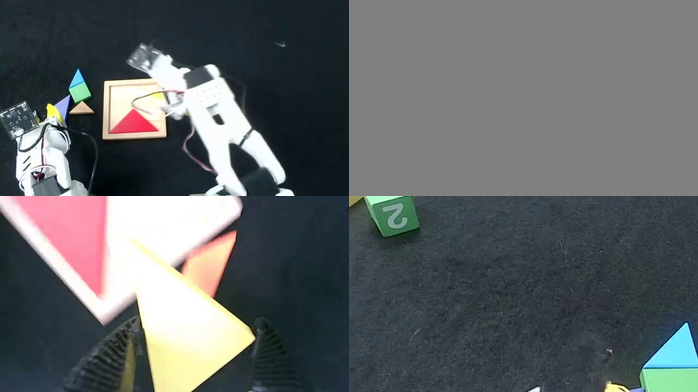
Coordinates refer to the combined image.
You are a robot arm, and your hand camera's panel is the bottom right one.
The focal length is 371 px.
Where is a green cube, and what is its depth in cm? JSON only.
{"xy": [390, 206], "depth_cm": 25.6}
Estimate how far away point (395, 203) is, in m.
0.257
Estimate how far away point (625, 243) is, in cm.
28.2
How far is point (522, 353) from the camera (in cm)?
21.7
